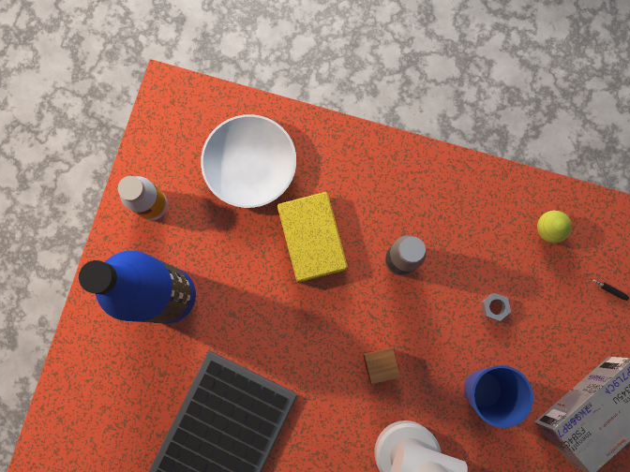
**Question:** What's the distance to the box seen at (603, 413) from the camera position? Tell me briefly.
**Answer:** 817 millimetres or so.

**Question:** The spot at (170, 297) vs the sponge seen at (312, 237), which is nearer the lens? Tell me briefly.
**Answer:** I'd say the spot at (170, 297).

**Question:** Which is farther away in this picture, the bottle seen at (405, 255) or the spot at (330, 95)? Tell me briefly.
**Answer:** That's the spot at (330, 95).

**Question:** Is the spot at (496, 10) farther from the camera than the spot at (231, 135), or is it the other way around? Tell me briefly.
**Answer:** The spot at (496, 10).

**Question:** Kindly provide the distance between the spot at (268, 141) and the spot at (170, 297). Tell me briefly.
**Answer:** They're about 281 millimetres apart.

